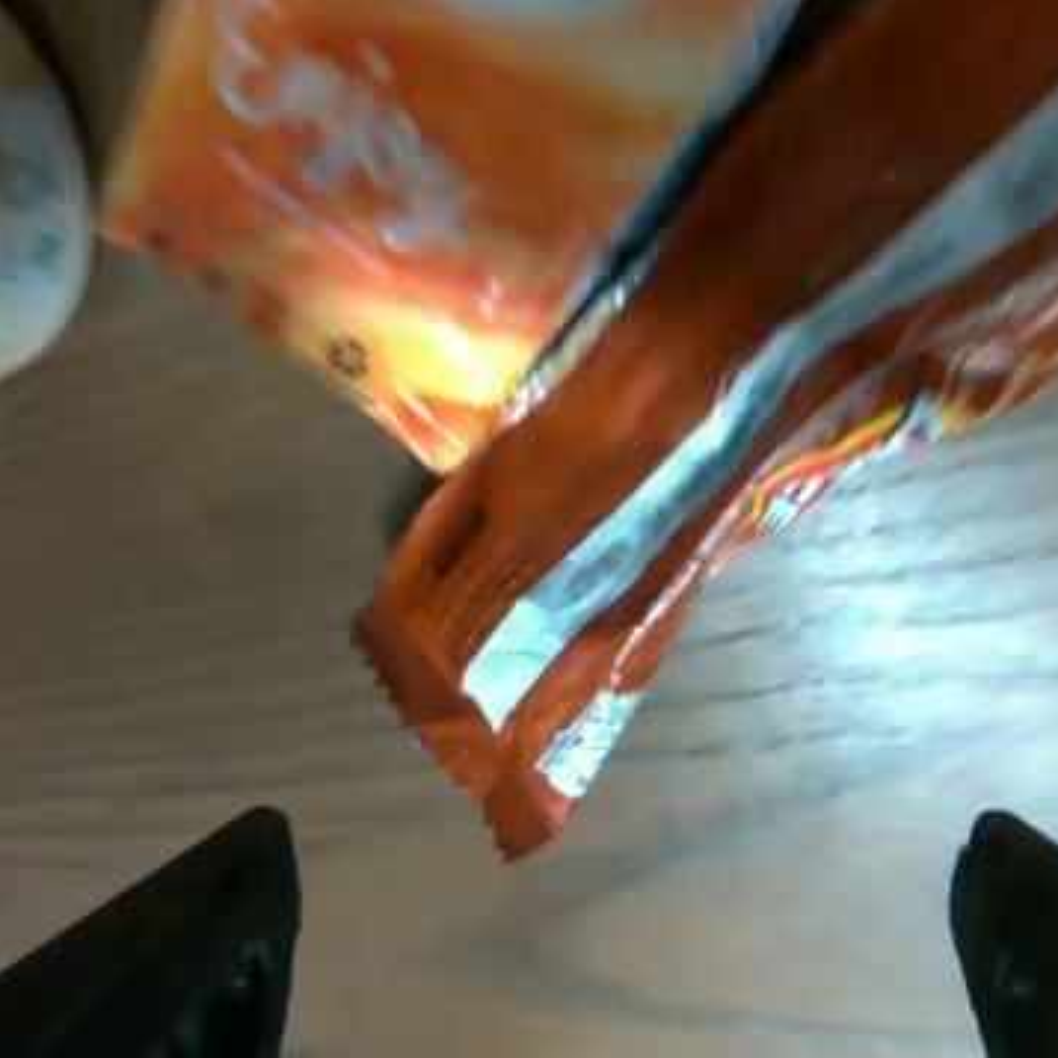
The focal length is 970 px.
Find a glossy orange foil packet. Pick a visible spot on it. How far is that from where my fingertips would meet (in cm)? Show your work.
Where the fingertips would meet: pixel (609, 866), depth ≈ 9.5 cm
Glossy orange foil packet: pixel (1029, 152), depth ≈ 9.4 cm
Forward = object depth − fingertip depth = 9.4 − 9.5 = -0.1 cm
Right of the fingertips ≈ 4.1 cm
Down from the fingertips ≈ -7.0 cm
Distance = √(forward² + right² + down²) = √((-0.1)² + 4.1² + (-7.0)²) = 8.1 cm
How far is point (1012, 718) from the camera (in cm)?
14.9
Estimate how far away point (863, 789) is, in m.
0.160
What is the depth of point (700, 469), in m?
0.115
